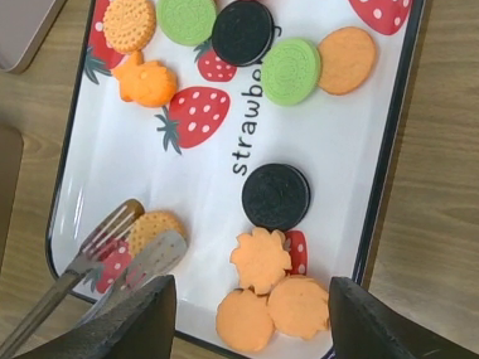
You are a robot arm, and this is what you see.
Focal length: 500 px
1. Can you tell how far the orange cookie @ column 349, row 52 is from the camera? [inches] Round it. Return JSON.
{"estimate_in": 12}
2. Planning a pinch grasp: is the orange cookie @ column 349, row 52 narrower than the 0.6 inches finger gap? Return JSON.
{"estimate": false}
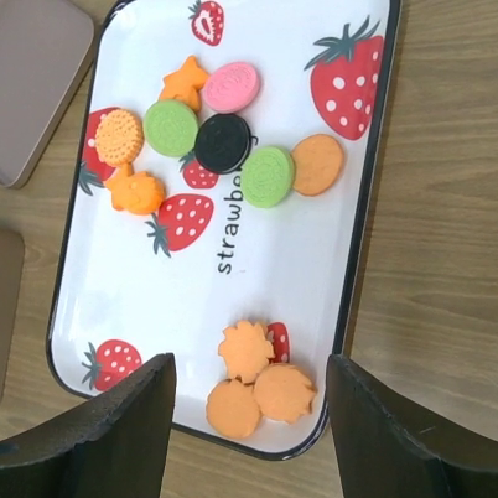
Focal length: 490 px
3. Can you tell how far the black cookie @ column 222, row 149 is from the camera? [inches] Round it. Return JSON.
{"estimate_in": 14}
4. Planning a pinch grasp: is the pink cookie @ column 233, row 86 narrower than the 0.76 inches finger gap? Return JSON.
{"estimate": false}
